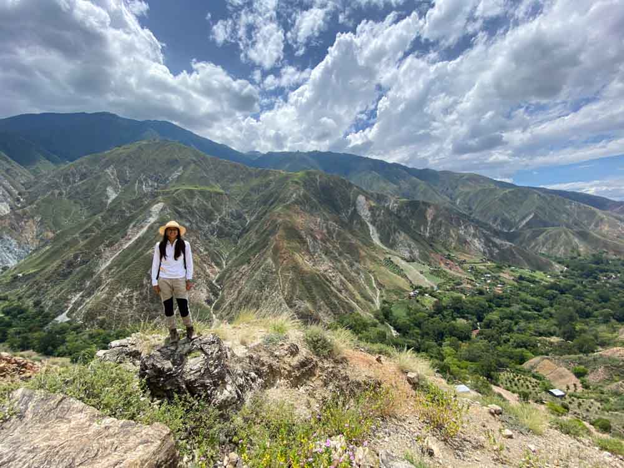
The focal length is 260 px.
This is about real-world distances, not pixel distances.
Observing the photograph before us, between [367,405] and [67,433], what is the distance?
527 centimetres

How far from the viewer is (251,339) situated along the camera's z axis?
6.93 metres

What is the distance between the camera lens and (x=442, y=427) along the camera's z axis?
5.80 meters

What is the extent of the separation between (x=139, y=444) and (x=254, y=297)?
75.5 metres

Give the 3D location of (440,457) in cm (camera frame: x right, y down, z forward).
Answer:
(238, 414, 482)

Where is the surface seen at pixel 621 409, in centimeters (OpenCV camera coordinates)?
(3976, 2259, 3341)

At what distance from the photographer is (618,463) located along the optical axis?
5.77 m

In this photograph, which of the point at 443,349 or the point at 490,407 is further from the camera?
the point at 443,349

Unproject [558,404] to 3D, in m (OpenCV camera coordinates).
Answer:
(34.05, 23.52, 35.94)

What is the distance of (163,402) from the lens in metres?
4.56

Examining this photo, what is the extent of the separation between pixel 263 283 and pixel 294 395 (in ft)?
246

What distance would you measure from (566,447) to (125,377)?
9.61m

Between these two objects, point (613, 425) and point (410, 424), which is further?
point (613, 425)

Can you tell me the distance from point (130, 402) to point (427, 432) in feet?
19.1

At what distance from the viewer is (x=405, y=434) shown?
5441mm

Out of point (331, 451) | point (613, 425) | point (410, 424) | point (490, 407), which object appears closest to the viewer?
point (331, 451)

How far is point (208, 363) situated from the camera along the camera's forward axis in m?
5.09

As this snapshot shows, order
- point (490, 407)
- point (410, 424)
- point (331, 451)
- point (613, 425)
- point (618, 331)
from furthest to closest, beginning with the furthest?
1. point (618, 331)
2. point (613, 425)
3. point (490, 407)
4. point (410, 424)
5. point (331, 451)

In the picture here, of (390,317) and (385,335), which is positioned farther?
(390,317)

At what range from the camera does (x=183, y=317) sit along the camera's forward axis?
5.68m

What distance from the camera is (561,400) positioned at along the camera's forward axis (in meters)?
39.0

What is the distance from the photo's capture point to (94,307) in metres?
68.8

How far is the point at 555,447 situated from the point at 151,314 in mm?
81955
